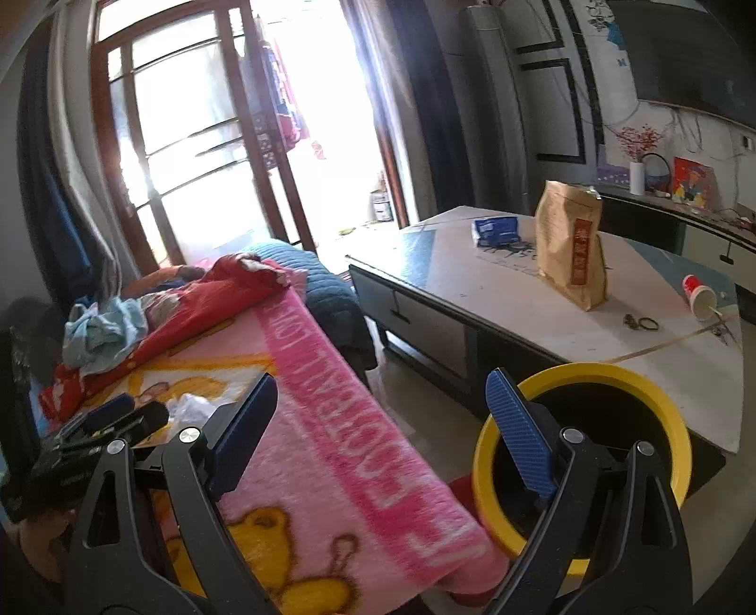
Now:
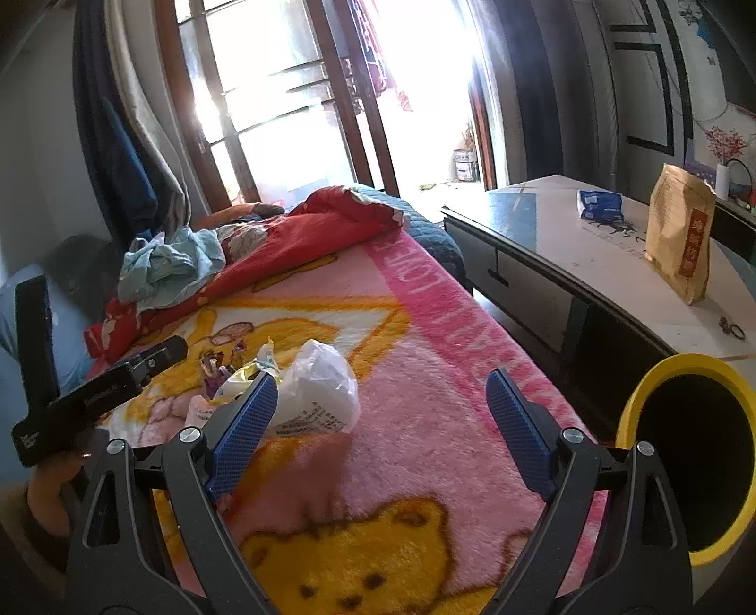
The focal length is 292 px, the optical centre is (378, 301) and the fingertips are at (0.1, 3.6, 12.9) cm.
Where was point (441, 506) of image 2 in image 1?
[285, 513]
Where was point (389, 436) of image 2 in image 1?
[253, 463]
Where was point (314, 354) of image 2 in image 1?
[187, 403]
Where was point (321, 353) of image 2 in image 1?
[192, 402]
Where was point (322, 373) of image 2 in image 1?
[191, 416]
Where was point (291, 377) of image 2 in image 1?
[175, 421]
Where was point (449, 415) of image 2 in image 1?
[295, 446]
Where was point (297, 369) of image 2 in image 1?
[176, 415]
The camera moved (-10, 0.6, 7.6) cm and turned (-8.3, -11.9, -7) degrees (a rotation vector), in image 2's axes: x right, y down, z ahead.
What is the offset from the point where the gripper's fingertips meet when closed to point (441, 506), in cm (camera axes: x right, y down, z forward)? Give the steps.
Same point in image 1: (285, 513)
Lens distortion: too large to triangulate
Depth by eye ≈ 16.0 cm
Right of the camera ≈ 4.3 cm
Down from the camera ≈ 14.0 cm
From the fingertips = (right, down, depth) − fingertips = (4.3, 14.0, 16.0) − (0.1, 3.6, 12.9) = (4.2, 10.4, 3.1) cm
Would the fingertips close on that exact spot? no
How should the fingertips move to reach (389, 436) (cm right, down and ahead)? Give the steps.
Same point in image 1: (253, 463)
Lens distortion: too large to triangulate
Depth by eye ≈ 21.8 cm
Right of the camera ≈ 0.9 cm
Down from the camera ≈ 10.9 cm
From the fingertips = (right, down, depth) − fingertips = (0.9, 10.9, 21.8) − (0.1, 3.6, 12.9) = (0.8, 7.3, 8.9) cm
Would the fingertips close on that exact spot? no
